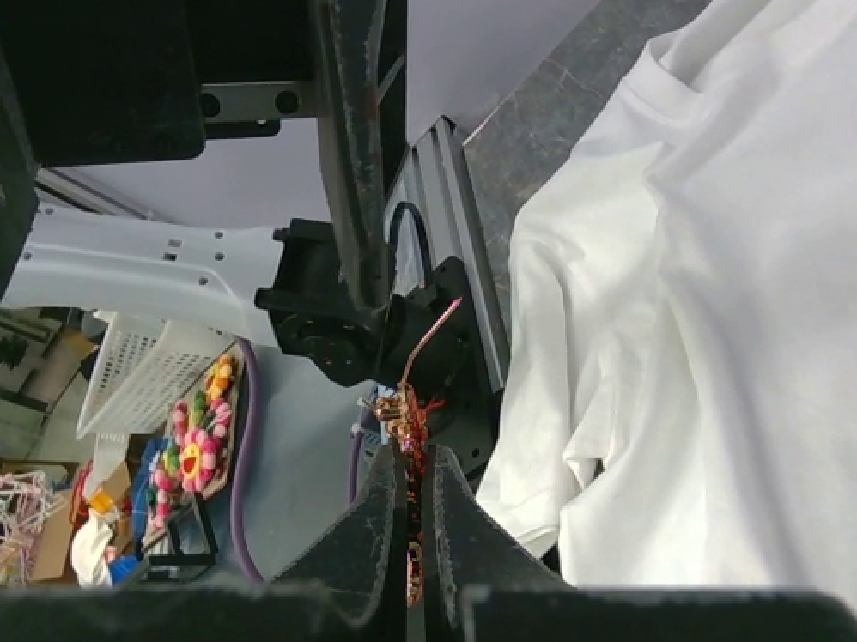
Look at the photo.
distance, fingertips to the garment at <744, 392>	8.4 inches
